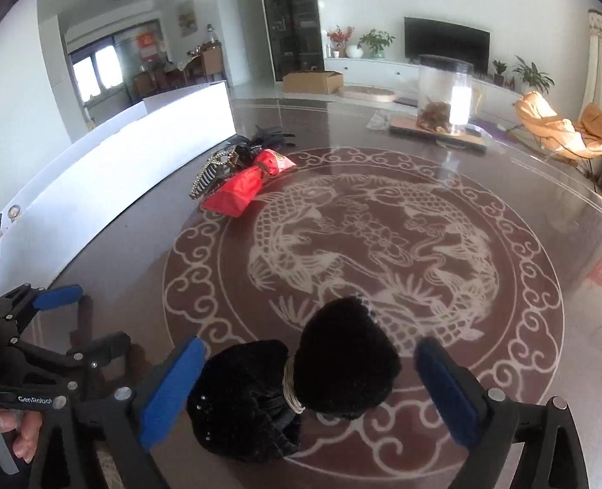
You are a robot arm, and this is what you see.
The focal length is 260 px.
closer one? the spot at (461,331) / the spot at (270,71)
the spot at (461,331)
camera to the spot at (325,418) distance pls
11.7 cm
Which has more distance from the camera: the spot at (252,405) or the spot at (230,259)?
the spot at (230,259)
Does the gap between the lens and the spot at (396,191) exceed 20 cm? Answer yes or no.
yes
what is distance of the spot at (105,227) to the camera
28.8 cm
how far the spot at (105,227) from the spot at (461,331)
41.3 cm
